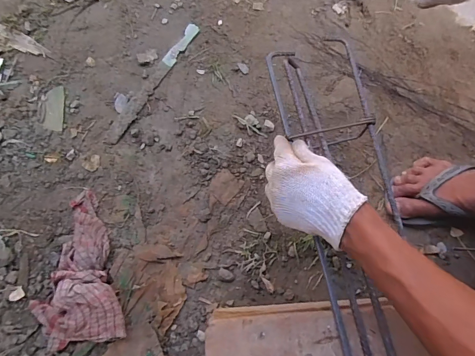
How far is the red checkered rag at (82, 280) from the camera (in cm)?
55.6
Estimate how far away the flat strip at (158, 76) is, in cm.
69.5
